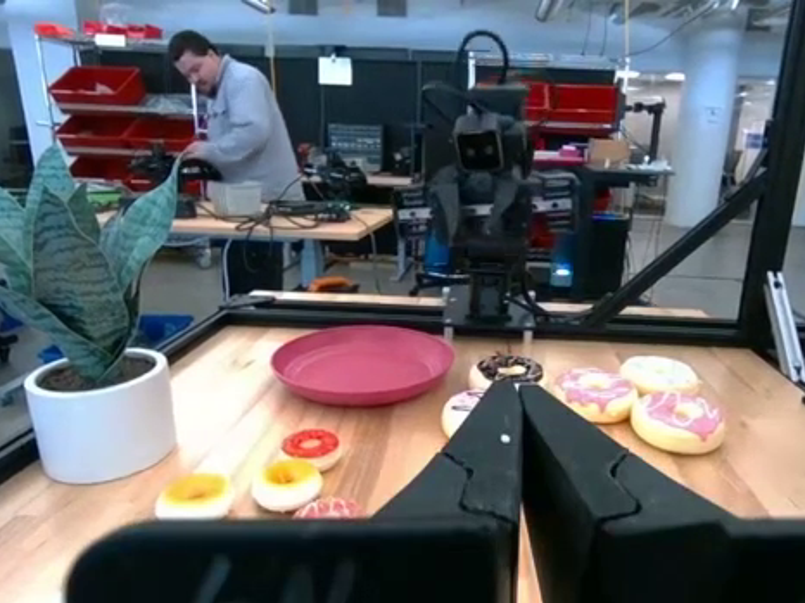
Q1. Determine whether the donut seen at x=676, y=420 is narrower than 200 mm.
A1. Yes

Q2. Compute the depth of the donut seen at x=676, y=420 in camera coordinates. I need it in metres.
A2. 0.492 m

